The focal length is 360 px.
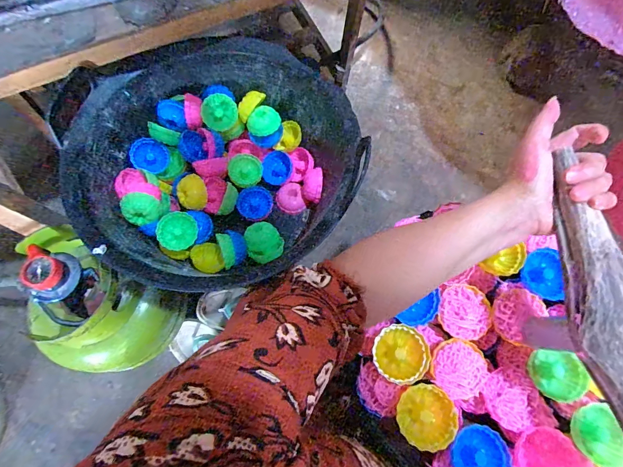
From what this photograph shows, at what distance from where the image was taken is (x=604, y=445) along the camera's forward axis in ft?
1.242

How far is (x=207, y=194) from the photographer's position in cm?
59.6

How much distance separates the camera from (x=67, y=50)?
476mm

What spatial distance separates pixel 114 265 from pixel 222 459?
17.90 inches

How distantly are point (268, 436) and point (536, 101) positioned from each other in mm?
1187

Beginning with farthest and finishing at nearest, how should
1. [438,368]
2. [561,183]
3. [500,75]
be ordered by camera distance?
[500,75], [438,368], [561,183]

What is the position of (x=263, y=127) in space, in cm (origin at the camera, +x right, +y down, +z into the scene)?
(-8.5, -18.9, 63.8)

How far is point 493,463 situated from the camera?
36.8cm

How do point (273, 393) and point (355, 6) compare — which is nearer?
point (273, 393)

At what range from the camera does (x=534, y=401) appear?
1.238 feet

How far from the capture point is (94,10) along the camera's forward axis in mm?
495

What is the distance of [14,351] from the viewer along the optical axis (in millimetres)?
731

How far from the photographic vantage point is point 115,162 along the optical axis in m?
0.585

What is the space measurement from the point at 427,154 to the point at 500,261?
0.594 metres

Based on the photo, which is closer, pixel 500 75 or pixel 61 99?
pixel 61 99

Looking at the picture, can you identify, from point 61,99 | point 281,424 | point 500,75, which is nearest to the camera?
point 281,424

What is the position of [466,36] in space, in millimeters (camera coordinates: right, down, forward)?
(496, -631, 1145)

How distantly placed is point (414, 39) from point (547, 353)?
42.13 inches

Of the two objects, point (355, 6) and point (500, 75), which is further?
point (500, 75)

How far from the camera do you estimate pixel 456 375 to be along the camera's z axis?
378 mm

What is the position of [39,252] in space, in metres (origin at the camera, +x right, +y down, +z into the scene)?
(-0.402, 0.028, 0.529)

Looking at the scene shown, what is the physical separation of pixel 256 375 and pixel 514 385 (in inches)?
11.83

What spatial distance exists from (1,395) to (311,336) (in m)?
0.785
